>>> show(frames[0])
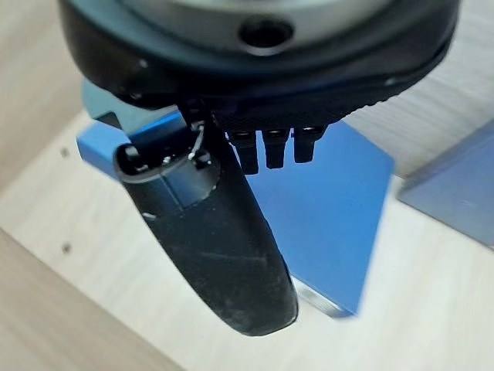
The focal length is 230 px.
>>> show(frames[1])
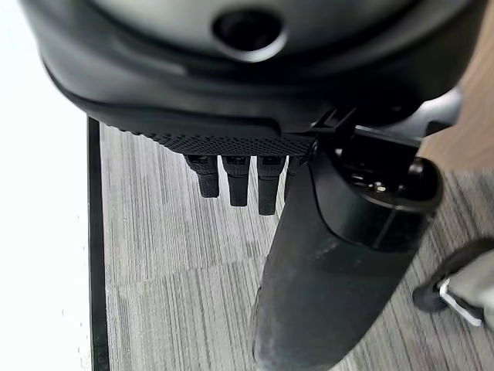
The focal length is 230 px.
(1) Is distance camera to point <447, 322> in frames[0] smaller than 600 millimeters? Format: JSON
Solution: {"result": true}
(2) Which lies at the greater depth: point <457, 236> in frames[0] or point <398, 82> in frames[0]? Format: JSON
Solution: {"result": "point <457, 236> in frames[0]"}
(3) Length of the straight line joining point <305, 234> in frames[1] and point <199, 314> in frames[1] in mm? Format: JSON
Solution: {"result_mm": 533}
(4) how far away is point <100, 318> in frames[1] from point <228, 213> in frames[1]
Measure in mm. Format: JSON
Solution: {"result_mm": 368}
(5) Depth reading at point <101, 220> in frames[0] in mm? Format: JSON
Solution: {"result_mm": 299}
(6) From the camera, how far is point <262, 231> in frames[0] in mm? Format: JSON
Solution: {"result_mm": 77}
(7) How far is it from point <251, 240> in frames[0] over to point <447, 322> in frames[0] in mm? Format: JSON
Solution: {"result_mm": 381}
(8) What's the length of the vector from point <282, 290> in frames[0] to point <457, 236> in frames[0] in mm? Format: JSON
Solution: {"result_mm": 394}
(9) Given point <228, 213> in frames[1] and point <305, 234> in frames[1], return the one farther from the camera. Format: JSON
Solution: {"result": "point <228, 213> in frames[1]"}
